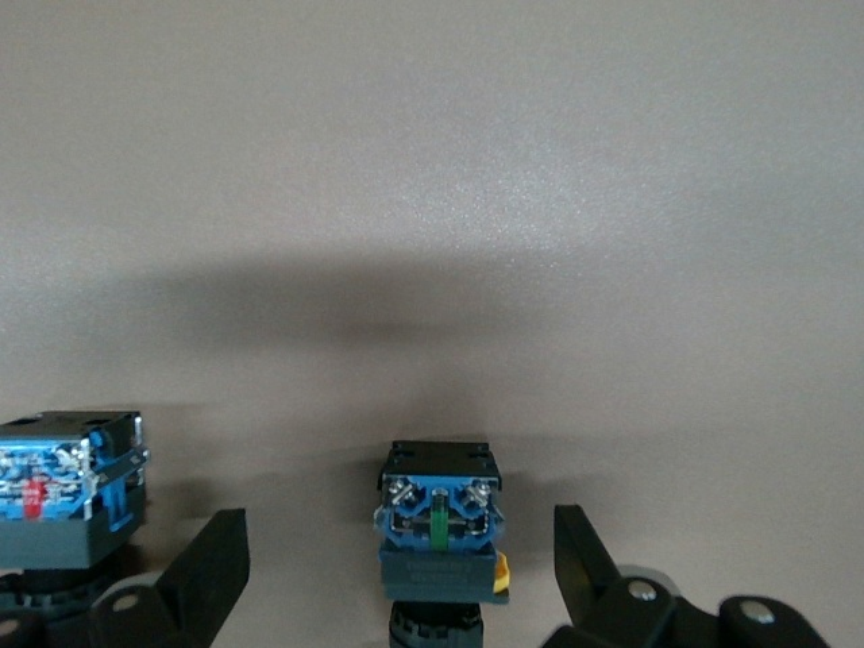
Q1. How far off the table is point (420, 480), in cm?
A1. ~2.3 centimeters.

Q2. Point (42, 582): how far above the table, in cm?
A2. ~2.2 centimeters.

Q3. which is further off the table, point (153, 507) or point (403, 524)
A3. Point (403, 524).

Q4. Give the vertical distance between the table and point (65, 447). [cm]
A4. ~2.3 centimeters.

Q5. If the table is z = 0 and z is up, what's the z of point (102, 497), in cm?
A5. ~1.8 centimeters.

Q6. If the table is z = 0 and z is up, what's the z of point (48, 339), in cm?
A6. ~0.0 centimeters.

